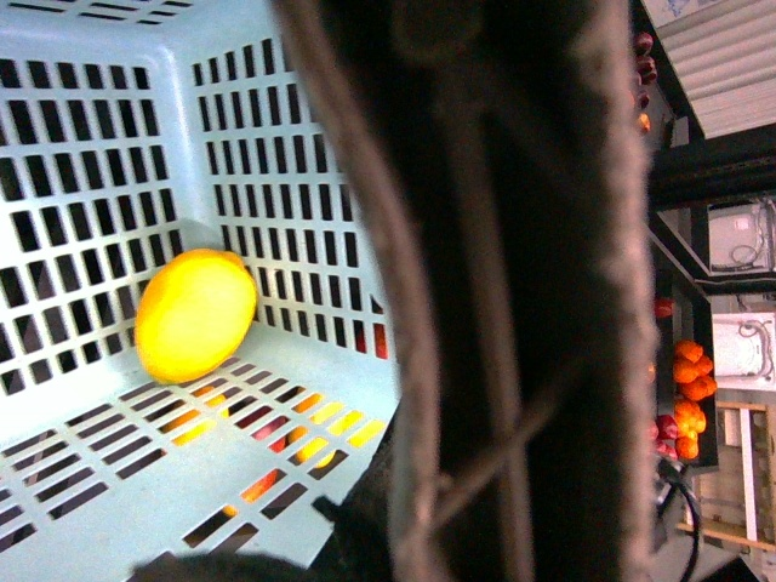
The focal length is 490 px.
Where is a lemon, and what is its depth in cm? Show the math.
Position in the image: (198, 303)
Endpoints: (139, 357), (246, 272)
Span in pixels = √((246 − 139)² + (357 − 272)²) = 137 px
Real span ≈ 7.4 cm
Distance = focal length × real span / span in pixels = 490 × 7.4 / 137 = 26.5 cm
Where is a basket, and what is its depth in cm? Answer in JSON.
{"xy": [160, 132], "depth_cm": 28.4}
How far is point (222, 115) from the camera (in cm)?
28.9
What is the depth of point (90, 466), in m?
0.250
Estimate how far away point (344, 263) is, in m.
0.278
